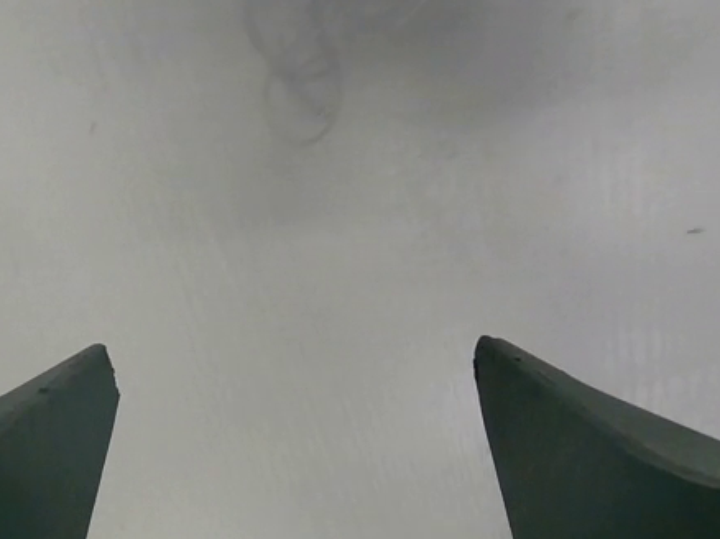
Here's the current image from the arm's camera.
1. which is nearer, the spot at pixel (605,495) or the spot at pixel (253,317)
the spot at pixel (605,495)
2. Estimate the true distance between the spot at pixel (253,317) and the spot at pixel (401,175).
8.7 cm
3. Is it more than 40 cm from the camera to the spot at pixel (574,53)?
nope
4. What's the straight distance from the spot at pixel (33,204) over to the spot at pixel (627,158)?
22.0 cm
